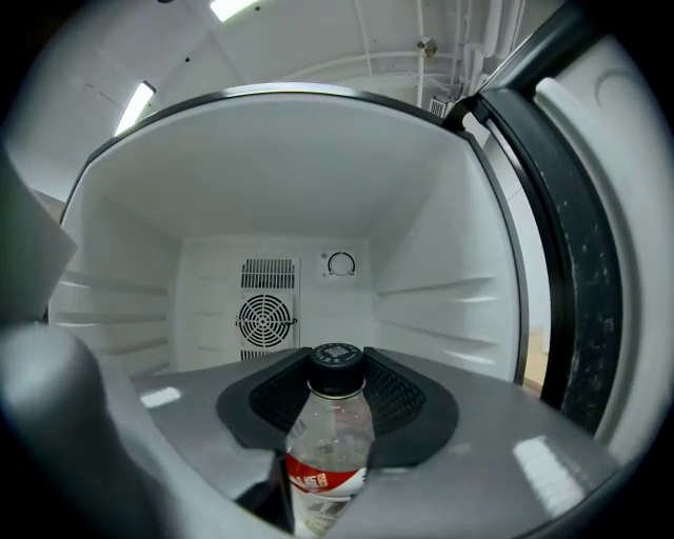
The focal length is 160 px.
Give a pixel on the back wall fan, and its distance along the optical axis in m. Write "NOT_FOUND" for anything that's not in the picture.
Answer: 266,319, 0.228 m
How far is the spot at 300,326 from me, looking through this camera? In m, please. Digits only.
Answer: 0.239
